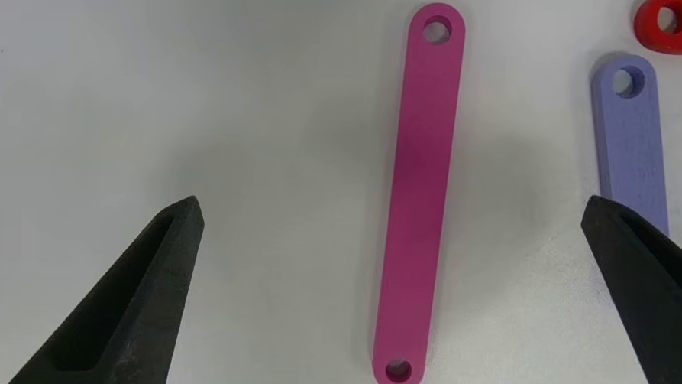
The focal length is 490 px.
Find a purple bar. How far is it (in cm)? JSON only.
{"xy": [629, 142], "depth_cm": 15.8}
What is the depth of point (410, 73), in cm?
15.7
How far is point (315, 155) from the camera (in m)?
0.169
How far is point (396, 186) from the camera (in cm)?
16.2
